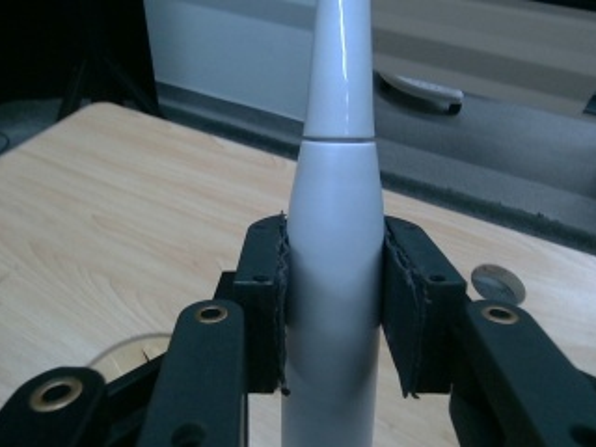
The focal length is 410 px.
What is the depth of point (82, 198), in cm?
42.4
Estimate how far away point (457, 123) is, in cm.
177.1
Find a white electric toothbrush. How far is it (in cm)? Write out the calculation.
Pixel: (334, 218)
Opposite edges: (287, 222), (382, 224)
Apparent size = sqrt((382 - 287)^2 + (224 - 222)^2) = 95 px
True size ≈ 2.2 cm
Depth = focal length * true size / apparent size = 410 * 2.2 / 95 = 9.5 cm
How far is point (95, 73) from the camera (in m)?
1.400
